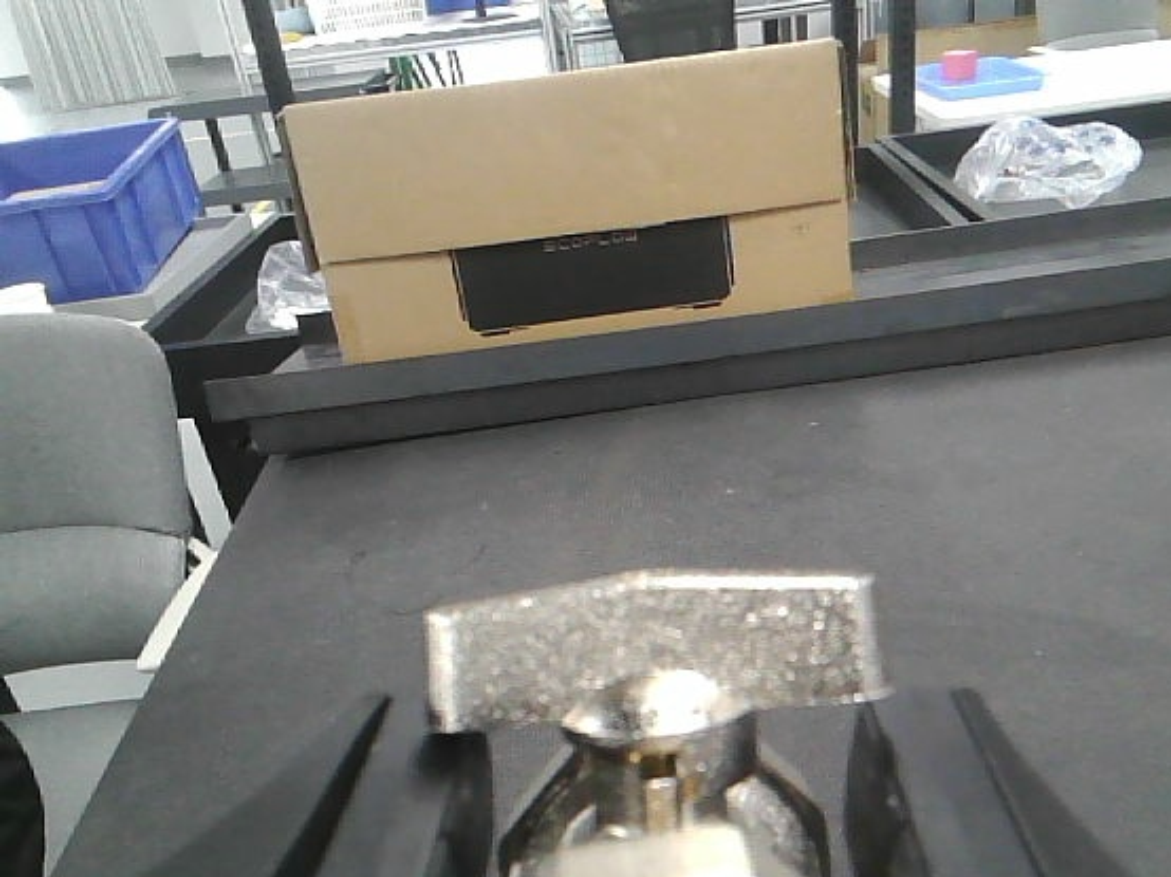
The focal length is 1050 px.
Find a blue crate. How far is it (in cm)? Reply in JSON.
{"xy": [100, 201], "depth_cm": 141.6}
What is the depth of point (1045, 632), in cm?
64.2
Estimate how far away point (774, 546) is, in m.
0.754
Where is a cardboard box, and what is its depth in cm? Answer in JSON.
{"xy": [664, 191], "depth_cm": 90.3}
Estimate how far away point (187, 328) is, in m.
1.503
